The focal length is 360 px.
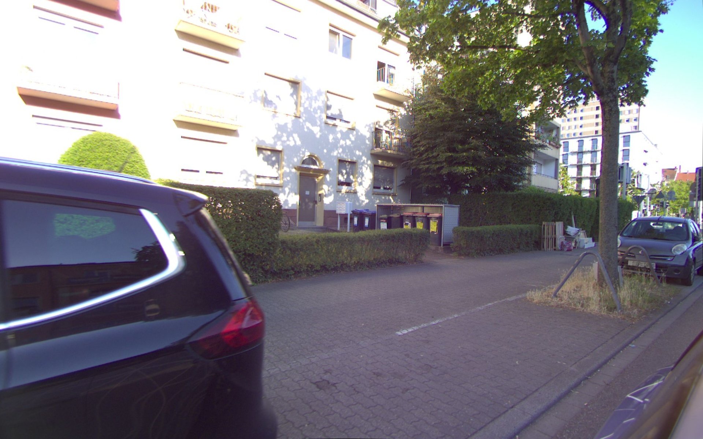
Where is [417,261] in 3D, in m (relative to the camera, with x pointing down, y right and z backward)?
(1.20, 1.92, -9.90)

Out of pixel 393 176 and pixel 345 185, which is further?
pixel 393 176

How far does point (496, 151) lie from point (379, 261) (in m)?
10.7

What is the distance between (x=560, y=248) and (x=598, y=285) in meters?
9.17

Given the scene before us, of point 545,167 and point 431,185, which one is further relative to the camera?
point 545,167

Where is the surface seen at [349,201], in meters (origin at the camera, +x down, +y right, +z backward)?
(-0.61, 0.10, -16.02)

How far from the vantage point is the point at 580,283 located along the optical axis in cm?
721

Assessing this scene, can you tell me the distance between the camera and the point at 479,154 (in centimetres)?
1728

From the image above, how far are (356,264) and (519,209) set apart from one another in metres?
10.6

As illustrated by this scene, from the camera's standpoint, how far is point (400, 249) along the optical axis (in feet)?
30.6

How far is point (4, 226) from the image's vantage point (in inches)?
43.1

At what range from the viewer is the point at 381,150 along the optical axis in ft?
59.5

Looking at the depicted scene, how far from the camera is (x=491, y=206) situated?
16.7 meters

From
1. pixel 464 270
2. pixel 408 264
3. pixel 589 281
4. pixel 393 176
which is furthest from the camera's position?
pixel 393 176

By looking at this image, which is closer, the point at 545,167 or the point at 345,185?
the point at 345,185

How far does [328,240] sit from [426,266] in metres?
2.79

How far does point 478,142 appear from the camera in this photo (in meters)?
15.5

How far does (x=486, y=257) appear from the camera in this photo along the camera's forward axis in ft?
36.3

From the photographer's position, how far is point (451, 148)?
16826mm

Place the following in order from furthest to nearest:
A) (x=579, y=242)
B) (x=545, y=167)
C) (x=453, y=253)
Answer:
1. (x=545, y=167)
2. (x=579, y=242)
3. (x=453, y=253)

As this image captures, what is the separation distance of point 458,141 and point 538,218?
4.70 metres

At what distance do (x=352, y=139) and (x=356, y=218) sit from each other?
14.3 ft

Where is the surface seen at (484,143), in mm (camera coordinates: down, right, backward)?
(-3180, 6366, -16747)
